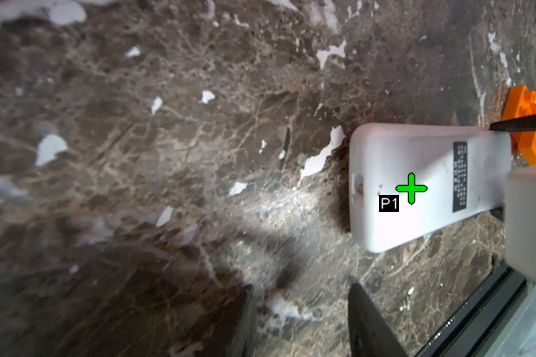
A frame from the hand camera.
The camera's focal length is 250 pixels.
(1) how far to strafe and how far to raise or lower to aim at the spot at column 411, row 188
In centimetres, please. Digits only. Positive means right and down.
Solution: 5.5, -2.2
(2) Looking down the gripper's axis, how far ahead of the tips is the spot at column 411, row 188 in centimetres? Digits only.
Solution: 3.8
